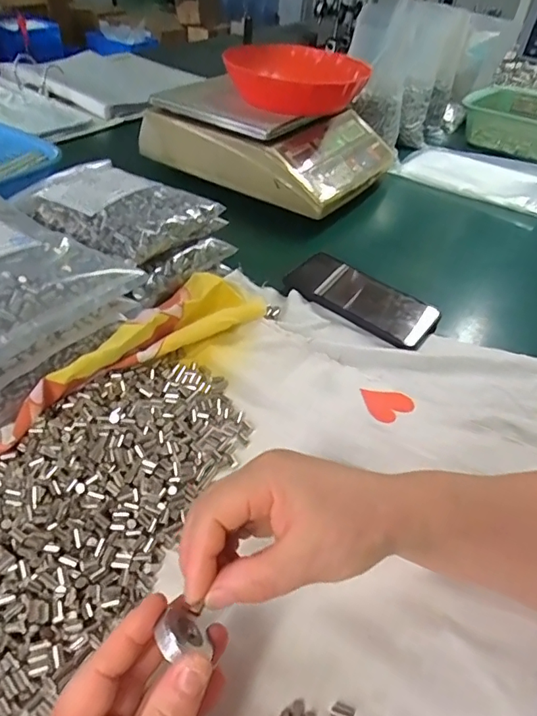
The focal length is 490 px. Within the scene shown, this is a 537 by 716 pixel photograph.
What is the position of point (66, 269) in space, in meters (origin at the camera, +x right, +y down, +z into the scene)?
(-0.155, -0.068, 0.375)

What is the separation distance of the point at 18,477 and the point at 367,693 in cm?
24.8

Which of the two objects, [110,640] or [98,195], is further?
[98,195]

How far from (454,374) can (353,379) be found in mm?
95

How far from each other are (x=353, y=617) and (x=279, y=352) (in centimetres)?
23.4

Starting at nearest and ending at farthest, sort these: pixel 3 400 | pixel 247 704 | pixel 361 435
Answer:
pixel 247 704 < pixel 3 400 < pixel 361 435

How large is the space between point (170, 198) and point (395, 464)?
0.33m

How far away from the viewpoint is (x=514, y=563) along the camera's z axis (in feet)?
0.87

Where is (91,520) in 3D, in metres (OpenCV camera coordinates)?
(-0.112, 0.103, 0.311)

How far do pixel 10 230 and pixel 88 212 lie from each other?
0.239ft

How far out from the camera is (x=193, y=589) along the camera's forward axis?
0.22 meters

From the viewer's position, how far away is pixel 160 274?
1.523 feet

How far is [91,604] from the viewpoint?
0.28m

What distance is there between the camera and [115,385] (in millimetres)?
402

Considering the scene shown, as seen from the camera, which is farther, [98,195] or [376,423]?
[98,195]

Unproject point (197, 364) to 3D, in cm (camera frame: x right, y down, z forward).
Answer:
(-6.5, 0.6, 45.0)

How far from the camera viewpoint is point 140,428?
1.215ft

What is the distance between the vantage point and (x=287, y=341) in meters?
0.47

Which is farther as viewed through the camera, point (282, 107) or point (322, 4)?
point (322, 4)

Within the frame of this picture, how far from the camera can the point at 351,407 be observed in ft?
1.38

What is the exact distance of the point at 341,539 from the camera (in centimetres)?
23.0

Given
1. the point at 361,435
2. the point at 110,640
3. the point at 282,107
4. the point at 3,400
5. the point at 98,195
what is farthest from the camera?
the point at 282,107

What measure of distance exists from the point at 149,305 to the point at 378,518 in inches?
11.75
